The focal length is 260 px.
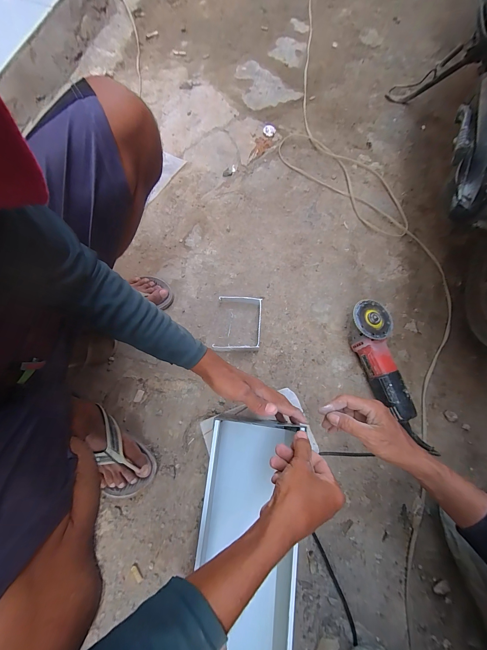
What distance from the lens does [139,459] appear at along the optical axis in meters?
0.528

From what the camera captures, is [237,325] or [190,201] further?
[190,201]

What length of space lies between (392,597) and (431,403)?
376mm

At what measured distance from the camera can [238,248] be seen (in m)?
0.717

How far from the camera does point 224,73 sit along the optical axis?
0.924 meters

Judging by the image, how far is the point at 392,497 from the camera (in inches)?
20.75

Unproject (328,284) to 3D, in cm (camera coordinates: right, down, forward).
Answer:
(22.5, -10.5, 68.5)

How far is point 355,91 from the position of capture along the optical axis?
0.864 metres

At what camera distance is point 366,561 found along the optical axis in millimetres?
501

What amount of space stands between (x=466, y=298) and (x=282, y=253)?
0.465 metres

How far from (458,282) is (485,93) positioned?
15.82 inches

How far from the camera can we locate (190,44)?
0.940 m

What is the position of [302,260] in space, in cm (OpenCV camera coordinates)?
(15.9, -17.4, 70.3)

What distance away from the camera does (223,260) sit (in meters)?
0.706

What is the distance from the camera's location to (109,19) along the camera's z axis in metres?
0.935

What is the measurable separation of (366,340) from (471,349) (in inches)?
11.56

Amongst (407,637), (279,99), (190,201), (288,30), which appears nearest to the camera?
(407,637)

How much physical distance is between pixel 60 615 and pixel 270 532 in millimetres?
180

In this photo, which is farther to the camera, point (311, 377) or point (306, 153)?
point (306, 153)

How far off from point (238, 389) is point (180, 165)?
0.746 metres

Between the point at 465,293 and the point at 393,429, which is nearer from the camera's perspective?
the point at 393,429

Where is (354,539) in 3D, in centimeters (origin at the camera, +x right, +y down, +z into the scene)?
(21.9, 42.1, 51.1)

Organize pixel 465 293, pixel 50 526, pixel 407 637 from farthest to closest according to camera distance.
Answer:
pixel 465 293
pixel 407 637
pixel 50 526
